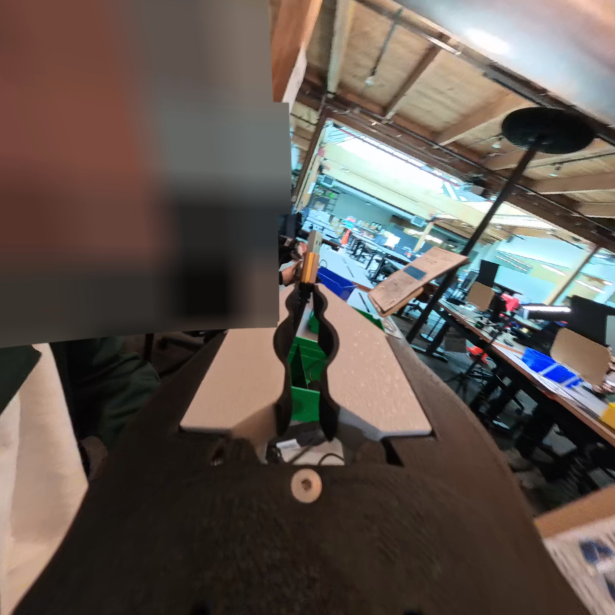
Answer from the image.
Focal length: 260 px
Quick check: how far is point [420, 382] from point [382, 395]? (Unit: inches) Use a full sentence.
The estimated distance from point [382, 395] to point [420, 382] is 0.5 in.
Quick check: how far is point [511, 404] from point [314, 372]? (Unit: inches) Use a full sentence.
The estimated distance from point [314, 372] to point [511, 404] is 132.0 in.
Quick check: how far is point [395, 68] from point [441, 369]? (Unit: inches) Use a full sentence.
The estimated distance from point [441, 369] to point [395, 68] is 181.0 in.
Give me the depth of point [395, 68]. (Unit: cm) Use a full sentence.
The camera sees point [395, 68] at a depth of 403.7 cm.
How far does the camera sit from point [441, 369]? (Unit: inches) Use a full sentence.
The distance from the camera to point [441, 369] is 127.1 in.
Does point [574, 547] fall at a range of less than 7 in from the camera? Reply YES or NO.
NO
